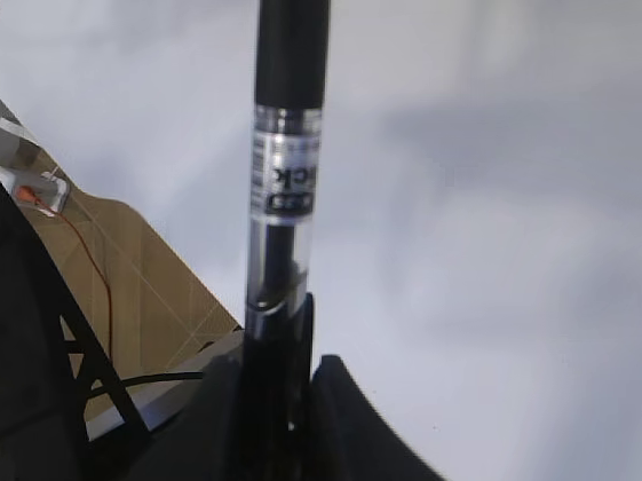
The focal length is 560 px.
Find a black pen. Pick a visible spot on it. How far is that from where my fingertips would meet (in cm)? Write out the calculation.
Where the fingertips would meet: pixel (272, 370), depth ≈ 12.1 cm
Black pen: pixel (294, 25), depth ≈ 8.6 cm
Ahead = object depth − fingertip depth = 8.6 − 12.1 = -3.5 cm
Right of the fingertips ≈ 0.4 cm
Down from the fingertips ≈ -6.0 cm
Distance = √(ahead² + right² + down²) = √((-3.5)² + 0.4² + (-6.0)²) = 7.0 cm
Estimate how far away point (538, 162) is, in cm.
33.2
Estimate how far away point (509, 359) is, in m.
0.33
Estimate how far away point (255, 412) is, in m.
0.10
